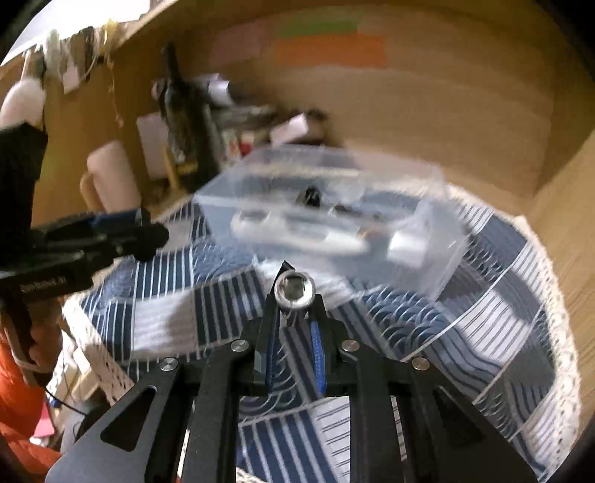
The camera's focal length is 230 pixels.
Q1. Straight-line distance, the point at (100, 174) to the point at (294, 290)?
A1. Roughly 41.2 cm.

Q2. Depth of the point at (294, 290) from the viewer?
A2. Roughly 11.3 cm.

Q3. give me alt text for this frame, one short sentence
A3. Black gripper jaws over a cluttered table with a patchwork-style cloth.

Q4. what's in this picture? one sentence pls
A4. A black gripper holds a small round silver object over a blue and white patterned cloth with lace trim, with a clear bin, a dark bottle and other clutter behind it.

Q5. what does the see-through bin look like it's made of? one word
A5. Plastic

